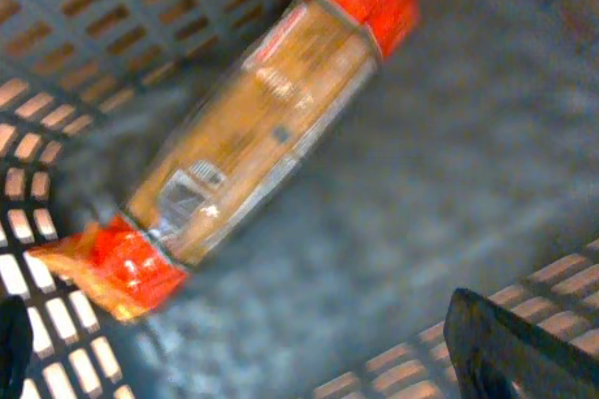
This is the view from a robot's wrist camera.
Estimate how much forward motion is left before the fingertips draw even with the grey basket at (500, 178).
About 165 millimeters
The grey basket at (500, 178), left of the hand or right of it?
Right
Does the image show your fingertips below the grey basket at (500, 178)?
Yes
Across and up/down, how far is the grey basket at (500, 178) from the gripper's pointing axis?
165 millimeters right; 52 millimeters down
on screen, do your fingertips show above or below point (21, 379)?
Above
